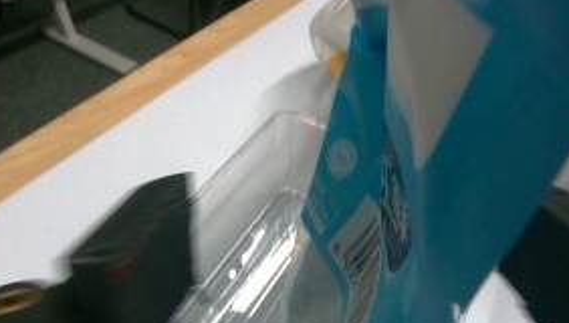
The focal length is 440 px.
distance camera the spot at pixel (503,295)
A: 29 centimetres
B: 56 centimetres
A
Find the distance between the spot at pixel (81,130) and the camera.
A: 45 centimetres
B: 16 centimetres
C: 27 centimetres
A
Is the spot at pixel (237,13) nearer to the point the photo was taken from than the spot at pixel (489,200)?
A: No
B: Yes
A
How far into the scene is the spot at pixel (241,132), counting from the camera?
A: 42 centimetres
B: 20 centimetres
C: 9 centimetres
A
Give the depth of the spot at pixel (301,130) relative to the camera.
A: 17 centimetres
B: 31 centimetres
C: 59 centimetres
B
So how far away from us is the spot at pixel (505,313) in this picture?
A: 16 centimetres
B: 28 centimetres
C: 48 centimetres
B
